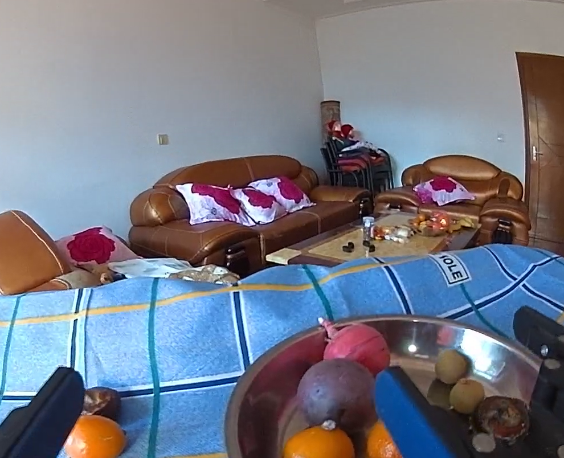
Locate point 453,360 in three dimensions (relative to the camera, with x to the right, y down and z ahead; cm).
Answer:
(14.2, 9.9, 24.2)

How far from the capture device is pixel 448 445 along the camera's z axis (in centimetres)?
6.4

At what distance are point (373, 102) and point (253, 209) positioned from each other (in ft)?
8.38

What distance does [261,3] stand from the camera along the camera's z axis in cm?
351.9

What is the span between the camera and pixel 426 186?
3222 mm

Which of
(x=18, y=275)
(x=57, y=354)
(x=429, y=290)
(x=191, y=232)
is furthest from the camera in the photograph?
(x=191, y=232)

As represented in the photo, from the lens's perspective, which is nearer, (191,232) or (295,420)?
(295,420)

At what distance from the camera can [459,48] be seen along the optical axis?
131.09 inches

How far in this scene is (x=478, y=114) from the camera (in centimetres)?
339.8

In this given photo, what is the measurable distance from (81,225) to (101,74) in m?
1.19

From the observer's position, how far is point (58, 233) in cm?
210.3

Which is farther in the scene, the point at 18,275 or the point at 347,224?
the point at 347,224

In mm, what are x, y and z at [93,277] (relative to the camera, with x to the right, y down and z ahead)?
(-653, 158, 1077)

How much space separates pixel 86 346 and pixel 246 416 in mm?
169

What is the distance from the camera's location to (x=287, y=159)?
3.65 m

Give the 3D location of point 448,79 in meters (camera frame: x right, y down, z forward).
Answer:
(1.997, -1.784, 3.517)

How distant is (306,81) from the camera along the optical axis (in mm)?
4197

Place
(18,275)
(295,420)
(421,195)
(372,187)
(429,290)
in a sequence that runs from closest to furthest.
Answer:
(295,420) < (429,290) < (18,275) < (421,195) < (372,187)

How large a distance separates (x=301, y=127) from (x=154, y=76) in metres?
1.99

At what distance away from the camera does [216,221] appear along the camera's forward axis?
2.31 metres

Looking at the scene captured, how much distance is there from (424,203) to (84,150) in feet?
9.61

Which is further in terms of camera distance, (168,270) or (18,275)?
(168,270)

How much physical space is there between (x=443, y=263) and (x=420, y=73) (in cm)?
415.3
